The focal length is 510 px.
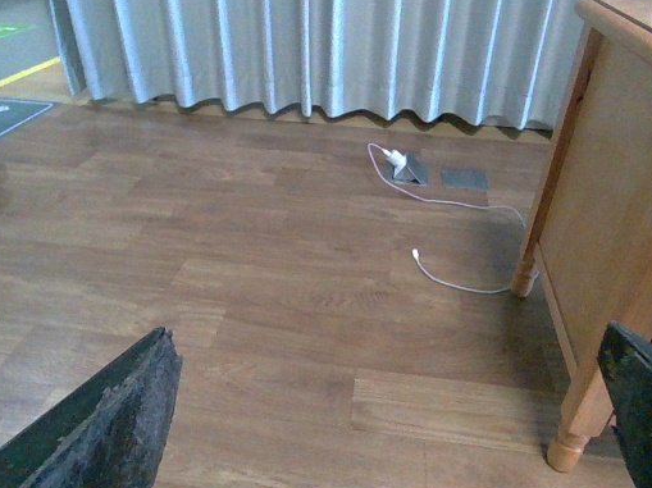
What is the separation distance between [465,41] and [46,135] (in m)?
1.325

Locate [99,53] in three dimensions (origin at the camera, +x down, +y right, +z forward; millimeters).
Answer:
(-631, -749, 1690)

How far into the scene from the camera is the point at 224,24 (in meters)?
1.563

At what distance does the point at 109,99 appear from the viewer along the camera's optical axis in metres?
1.822

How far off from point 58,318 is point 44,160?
27.16 inches

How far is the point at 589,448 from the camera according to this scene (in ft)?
2.316

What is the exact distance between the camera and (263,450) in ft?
2.286

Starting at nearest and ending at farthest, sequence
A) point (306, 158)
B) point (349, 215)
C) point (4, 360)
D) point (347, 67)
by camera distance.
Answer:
point (4, 360)
point (349, 215)
point (306, 158)
point (347, 67)

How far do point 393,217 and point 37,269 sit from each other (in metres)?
0.778

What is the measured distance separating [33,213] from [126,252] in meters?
0.297

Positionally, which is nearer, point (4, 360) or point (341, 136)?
point (4, 360)

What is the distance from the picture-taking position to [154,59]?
168.3 centimetres

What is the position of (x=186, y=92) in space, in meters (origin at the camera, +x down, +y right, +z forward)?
(-0.504, -0.465, 1.707)

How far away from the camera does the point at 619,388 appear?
3.61 inches

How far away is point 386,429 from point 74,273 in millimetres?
681

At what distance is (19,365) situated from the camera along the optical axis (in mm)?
818

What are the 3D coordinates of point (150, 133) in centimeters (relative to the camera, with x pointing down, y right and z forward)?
(-34.3, -54.6, 159.4)

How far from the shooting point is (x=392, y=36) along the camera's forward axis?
5.096 feet

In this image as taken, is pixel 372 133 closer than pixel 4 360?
No

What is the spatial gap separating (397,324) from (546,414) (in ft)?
0.930

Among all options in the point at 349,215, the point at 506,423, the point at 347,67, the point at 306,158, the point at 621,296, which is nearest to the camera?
the point at 621,296

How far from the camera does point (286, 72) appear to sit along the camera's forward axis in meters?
1.661

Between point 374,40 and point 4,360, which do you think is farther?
point 374,40
